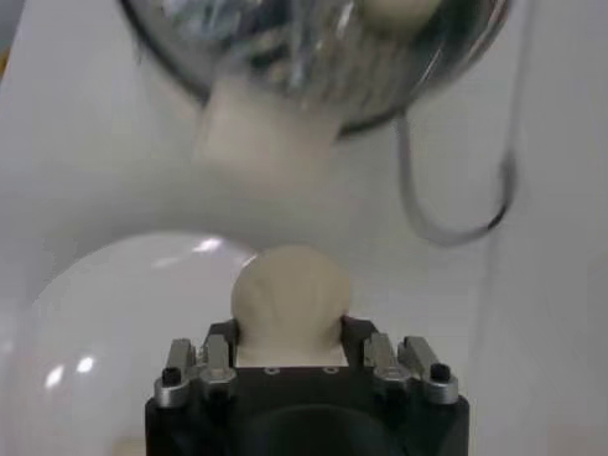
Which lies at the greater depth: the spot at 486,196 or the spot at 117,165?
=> spot at 486,196
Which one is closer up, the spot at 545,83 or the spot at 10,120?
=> spot at 10,120
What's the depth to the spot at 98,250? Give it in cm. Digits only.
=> 37.9
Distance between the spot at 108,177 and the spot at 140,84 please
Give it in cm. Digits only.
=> 10.7
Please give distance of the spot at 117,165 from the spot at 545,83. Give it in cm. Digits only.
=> 56.0
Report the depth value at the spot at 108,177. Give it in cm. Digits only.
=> 41.1
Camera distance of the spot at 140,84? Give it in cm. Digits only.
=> 42.8
